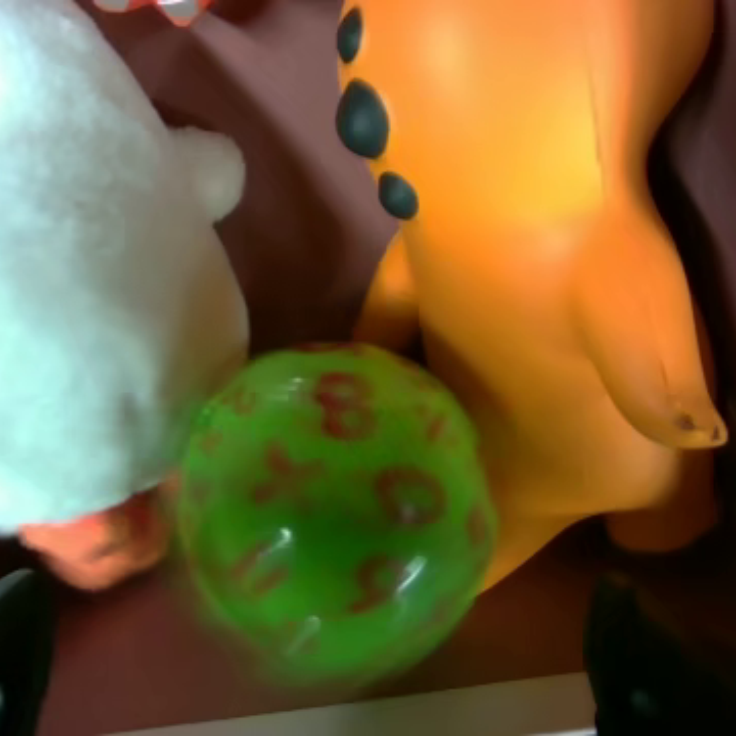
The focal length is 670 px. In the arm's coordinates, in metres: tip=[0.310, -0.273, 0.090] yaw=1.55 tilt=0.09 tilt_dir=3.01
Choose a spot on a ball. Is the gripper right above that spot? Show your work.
Ball: at (336, 522)
Going straight down, the gripper lands at: (315, 526)
Gap right in the image ≈ 0.004 m
Gap up in the image ≈ 0.001 m
Image right, in the arm's axes = (cos(yaw), sin(yaw)) = (cos(1.55), sin(1.55)) = (0.021, 1.000)
Image up, in the arm's axes = (-sin(yaw), cos(yaw)) = (-1.000, 0.021)
Move = gap right · image right + gap up · image up = 0.004 · (0.021, 1.000) + 0.001 · (-1.000, 0.021) = (-0.001, 0.004) m
Target = tip + move = (0.310, -0.273) + (-0.001, 0.004) = (0.309, -0.269) m
Length of the move = √((-0.001)² + 0.004²) = 0.004 m
Lined up (within 0.02 m)? 0.004 < 0.02, so yes
